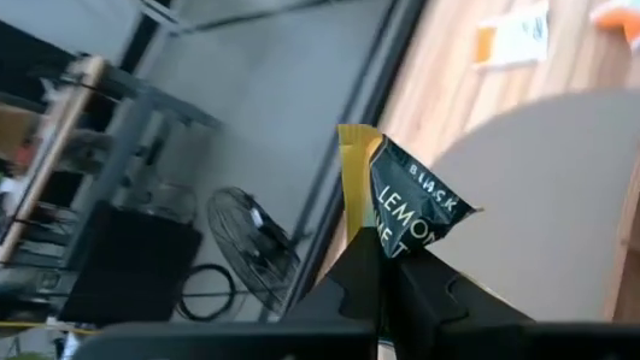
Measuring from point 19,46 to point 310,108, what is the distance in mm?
3273

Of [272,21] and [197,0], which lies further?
[197,0]

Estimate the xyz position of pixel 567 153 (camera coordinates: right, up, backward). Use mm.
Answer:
(232, 25, -349)

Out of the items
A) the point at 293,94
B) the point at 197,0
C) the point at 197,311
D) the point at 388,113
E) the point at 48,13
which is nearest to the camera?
the point at 388,113

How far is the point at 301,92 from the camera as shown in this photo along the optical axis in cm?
233.0

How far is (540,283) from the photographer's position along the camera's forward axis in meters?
0.327

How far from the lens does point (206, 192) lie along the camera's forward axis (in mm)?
2682

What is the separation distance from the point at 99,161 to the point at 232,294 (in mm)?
1360

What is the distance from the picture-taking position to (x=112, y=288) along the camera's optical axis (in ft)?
6.954

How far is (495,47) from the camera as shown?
445 mm

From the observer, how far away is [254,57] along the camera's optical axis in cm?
292.8

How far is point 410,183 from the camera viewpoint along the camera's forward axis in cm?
9.0

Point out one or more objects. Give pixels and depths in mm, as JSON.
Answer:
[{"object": "yellow-green lemon black tea sachet", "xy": [406, 202], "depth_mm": 88}]

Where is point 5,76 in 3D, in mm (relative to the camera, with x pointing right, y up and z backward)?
(-2644, 874, -3450)

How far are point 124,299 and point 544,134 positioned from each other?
2.298 m

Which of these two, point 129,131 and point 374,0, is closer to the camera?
point 374,0

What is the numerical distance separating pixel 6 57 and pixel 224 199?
360.0cm

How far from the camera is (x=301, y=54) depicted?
248.6 centimetres
